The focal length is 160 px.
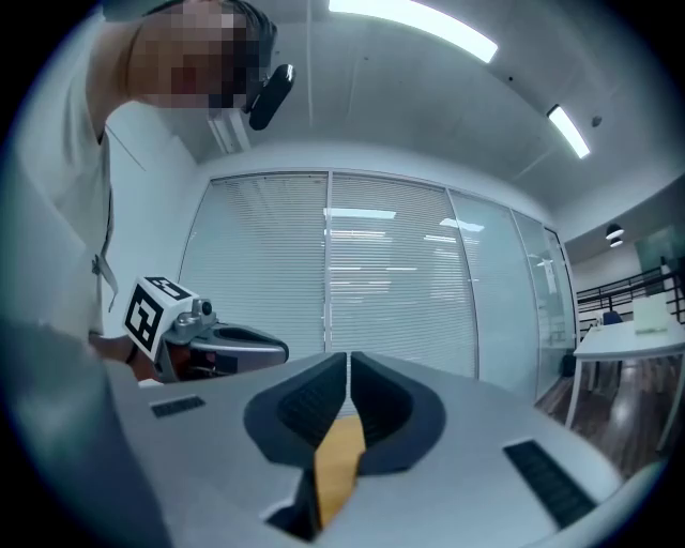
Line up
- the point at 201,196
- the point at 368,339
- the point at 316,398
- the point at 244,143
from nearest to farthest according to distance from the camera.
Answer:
the point at 316,398 < the point at 368,339 < the point at 201,196 < the point at 244,143

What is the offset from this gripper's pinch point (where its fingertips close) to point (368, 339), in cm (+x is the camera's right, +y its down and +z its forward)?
(14.7, 34.8, 81.3)

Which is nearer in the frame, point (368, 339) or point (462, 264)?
point (368, 339)

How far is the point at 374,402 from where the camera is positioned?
2.94 inches

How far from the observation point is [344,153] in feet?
4.203

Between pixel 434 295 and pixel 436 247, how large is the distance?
1.223ft

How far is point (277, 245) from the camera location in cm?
100.6

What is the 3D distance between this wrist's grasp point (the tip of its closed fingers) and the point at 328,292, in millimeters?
860

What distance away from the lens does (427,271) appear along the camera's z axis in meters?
1.074

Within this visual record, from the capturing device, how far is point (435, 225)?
46.65 inches

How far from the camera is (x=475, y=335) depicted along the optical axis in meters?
0.989

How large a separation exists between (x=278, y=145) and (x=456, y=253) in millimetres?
1861

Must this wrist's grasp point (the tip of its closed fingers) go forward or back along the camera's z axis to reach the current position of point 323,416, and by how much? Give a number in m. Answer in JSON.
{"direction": "back", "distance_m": 0.032}

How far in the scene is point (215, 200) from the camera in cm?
104.8

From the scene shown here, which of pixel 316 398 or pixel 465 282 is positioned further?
pixel 465 282

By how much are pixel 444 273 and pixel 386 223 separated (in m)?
0.569

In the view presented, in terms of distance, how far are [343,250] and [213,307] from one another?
0.922 meters

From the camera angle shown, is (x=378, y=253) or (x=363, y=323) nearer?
(x=363, y=323)

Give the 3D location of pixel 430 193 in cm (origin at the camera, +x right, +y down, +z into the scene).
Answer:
(77.4, -72.2, 127.8)

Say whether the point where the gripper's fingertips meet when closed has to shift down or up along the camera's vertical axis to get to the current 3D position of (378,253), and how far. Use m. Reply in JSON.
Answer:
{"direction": "up", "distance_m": 0.185}

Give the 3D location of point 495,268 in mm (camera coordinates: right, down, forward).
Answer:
(1358, -43, 1156)

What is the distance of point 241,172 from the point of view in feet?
3.662

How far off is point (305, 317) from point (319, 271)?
0.952 ft

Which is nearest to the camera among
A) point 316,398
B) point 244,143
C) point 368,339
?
point 316,398

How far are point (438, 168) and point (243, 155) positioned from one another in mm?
1948

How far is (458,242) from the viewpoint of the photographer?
3.842 ft

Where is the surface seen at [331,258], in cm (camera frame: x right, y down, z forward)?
(-8.9, -9.2, 101.9)
